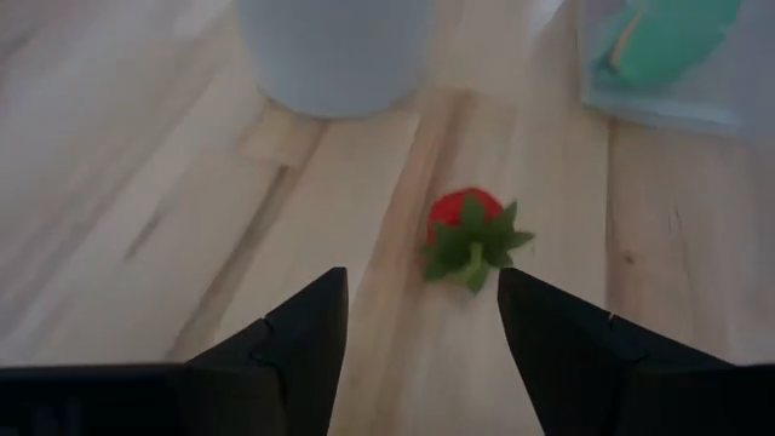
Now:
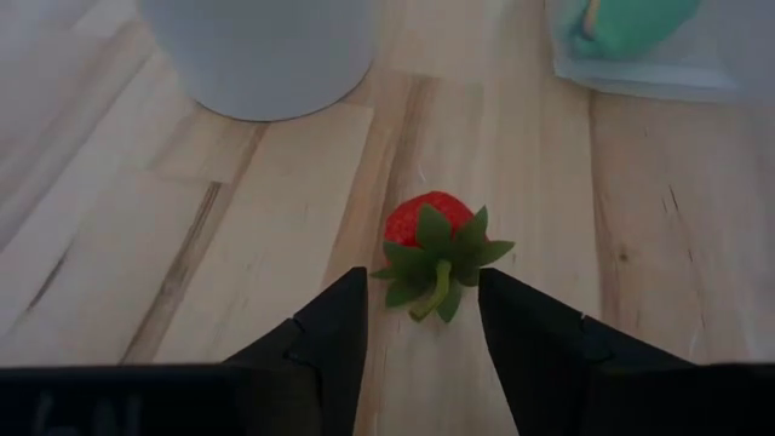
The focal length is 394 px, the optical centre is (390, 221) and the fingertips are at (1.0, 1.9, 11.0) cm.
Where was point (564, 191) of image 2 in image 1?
[582, 200]
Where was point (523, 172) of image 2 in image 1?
[547, 180]
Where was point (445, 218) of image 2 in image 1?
[481, 208]
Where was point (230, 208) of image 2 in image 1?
[295, 190]
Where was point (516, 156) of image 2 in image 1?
[542, 166]
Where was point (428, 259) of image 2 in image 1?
[464, 241]
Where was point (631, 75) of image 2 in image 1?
[648, 108]
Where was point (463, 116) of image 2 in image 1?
[497, 129]
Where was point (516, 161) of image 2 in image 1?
[541, 170]
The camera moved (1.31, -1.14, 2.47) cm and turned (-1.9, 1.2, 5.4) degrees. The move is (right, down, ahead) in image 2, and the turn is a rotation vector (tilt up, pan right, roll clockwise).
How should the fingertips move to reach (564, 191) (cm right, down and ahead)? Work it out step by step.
Same point in image 1: (582, 200)
Lens distortion: small
Without the rotation = (582, 200) rotated by (1.9, -1.2, -5.4) degrees = (569, 170)
Parallax in y = 170 - 191 = -21 px
Pixels from centre = 170 - 221 = -51 px
Depth = (focal length * move down - pixels from centre * move ahead) / parallax = (394 * (-1.14) - (-51) * 2.47) / (-21) = (-449.16 - (-125.97)) / (-21) = -323.19 / (-21) = 15.4 cm
Right of the camera = (x - centre x) * depth / focal length = (564 - 390) * 15.4 / 394 = 6.8 cm
Down from the camera = (y - centre y) * depth / focal length = (191 - 221) * 15.4 / 394 = -1.2 cm
From the fingertips = (right, down, depth) - fingertips = (6.8, -1.2, 15.4) - (1.0, 1.9, 11.0) = (5.8, -3.1, 4.4) cm
Between the fingers? no
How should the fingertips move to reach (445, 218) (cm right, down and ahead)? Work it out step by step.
Same point in image 1: (481, 208)
Lens distortion: small
Without the rotation = (481, 208) rotated by (1.9, -1.2, -5.4) degrees = (470, 187)
Parallax in y = 187 - 218 = -31 px
Pixels from centre = 187 - 221 = -34 px
Depth = (focal length * move down - pixels from centre * move ahead) / parallax = (394 * (-1.14) - (-34) * 2.47) / (-31) = (-449.16 - (-83.98)) / (-31) = -365.18 / (-31) = 11.8 cm
Right of the camera = (x - centre x) * depth / focal length = (445 - 390) * 11.8 / 394 = 1.6 cm
Down from the camera = (y - centre y) * depth / focal length = (218 - 221) * 11.8 / 394 = -0.1 cm
From the fingertips = (right, down, depth) - fingertips = (1.6, -0.1, 11.8) - (1.0, 1.9, 11.0) = (0.6, -2.0, 0.8) cm
Between the fingers? maybe
